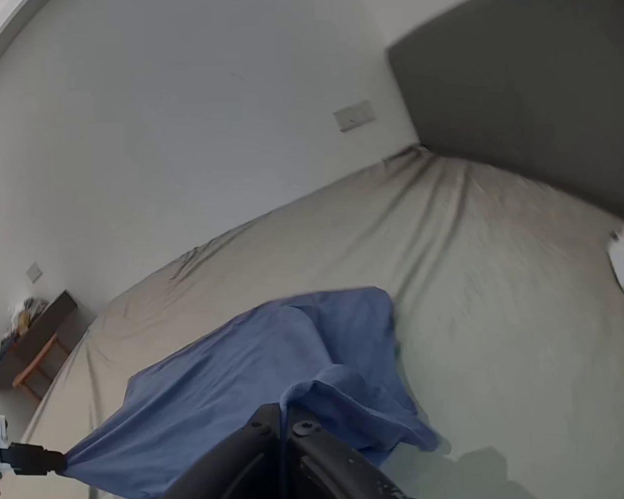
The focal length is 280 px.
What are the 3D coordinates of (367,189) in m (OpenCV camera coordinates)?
(0.203, -0.219, 1.014)

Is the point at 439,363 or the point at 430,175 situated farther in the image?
the point at 430,175

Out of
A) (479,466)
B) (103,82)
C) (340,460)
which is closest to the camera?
(340,460)

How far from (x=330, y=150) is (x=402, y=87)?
448mm

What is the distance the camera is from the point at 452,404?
0.270 metres

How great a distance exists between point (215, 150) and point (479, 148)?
3.542 feet

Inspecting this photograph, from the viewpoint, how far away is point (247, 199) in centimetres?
133.7

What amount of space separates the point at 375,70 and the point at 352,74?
11.3 centimetres

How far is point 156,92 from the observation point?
3.541ft

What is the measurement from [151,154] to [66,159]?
0.558 m

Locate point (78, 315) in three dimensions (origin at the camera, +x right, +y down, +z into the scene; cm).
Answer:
(-164.2, 41.9, 150.3)

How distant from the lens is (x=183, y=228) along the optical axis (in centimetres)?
136.3

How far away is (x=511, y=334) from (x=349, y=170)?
3.704 ft

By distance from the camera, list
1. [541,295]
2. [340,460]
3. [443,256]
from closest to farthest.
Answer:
[340,460]
[541,295]
[443,256]

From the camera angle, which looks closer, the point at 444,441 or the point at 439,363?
the point at 444,441

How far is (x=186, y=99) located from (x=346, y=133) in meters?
0.753

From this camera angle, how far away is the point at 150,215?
4.313ft

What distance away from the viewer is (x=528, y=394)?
0.230m

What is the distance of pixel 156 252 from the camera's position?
1396 mm

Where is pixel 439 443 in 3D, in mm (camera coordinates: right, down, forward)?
(143, 202, 237)

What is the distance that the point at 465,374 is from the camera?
0.295m

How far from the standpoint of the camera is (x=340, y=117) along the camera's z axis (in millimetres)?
1221

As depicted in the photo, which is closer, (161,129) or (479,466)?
(479,466)
